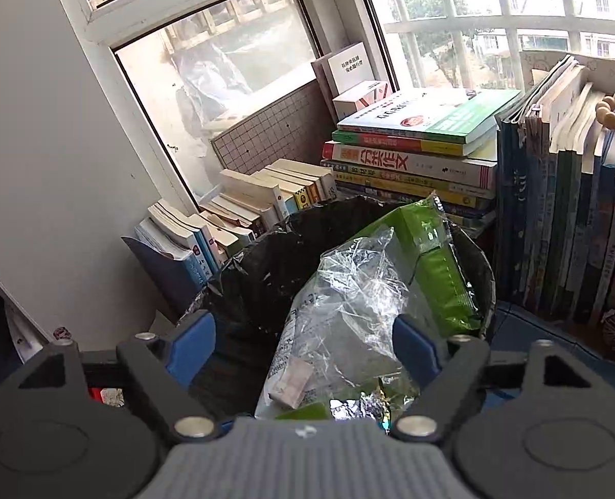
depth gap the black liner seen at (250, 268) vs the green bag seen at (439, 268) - 9.5 centimeters
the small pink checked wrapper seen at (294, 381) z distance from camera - 30.8 centimeters
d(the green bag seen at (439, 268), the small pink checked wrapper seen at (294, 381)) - 15.2 centimeters
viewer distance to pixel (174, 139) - 59.1 centimeters
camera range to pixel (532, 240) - 38.6 centimeters
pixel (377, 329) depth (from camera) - 28.9 centimeters
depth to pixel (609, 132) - 30.1 centimeters
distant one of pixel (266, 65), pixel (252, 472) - Pixel (266, 65)
